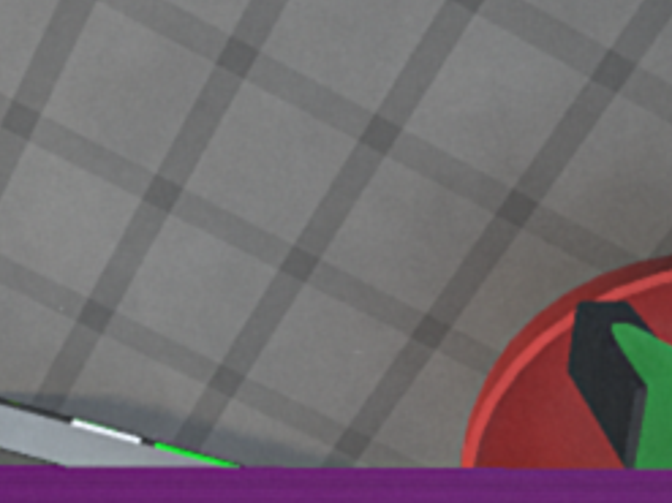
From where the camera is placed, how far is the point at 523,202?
308 millimetres

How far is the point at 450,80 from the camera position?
29.1 centimetres

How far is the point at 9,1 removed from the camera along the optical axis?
274mm

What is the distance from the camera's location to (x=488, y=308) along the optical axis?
1.053ft

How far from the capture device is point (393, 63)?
11.36 inches

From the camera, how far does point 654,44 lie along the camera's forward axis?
11.47 inches

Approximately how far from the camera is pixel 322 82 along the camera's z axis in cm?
28.9

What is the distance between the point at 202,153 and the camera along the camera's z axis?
29.5cm

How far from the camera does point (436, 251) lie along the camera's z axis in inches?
12.29
